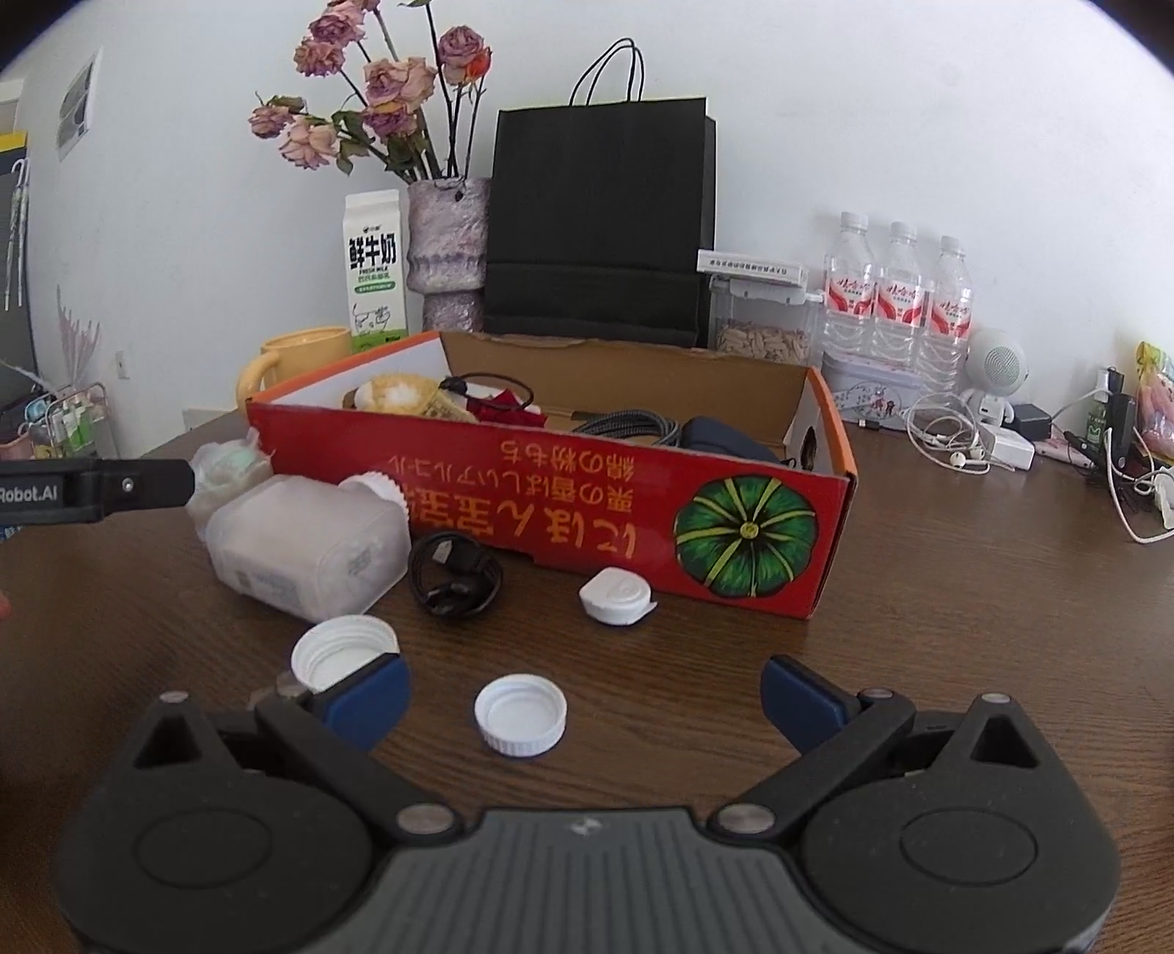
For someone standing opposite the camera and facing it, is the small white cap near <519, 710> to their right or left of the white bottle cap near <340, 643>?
left
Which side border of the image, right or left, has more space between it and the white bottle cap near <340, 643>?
right
